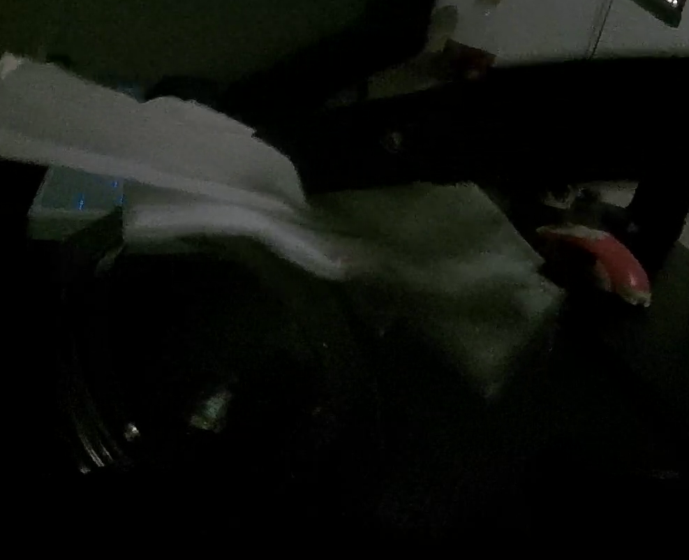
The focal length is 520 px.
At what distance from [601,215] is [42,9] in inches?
28.46

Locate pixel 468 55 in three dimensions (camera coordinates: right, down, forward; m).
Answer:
(0.138, -0.261, 0.549)

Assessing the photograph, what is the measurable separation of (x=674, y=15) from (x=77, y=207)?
51.0cm

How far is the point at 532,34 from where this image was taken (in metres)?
0.626

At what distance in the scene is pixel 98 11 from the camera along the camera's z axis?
434 millimetres

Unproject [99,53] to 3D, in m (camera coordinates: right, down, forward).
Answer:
(-0.254, -0.234, 0.458)

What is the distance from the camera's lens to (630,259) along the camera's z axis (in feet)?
1.271

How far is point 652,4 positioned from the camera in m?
0.360

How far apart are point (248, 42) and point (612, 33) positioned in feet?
1.792

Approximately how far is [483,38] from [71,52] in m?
0.459

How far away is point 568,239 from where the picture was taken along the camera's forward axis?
411 mm

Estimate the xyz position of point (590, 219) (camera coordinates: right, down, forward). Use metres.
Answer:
(0.310, -0.080, 0.606)

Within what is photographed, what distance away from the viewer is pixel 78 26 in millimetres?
433

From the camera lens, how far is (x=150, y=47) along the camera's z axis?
47.5 cm

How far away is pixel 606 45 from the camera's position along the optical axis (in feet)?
2.196

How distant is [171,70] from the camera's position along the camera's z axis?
1.628ft
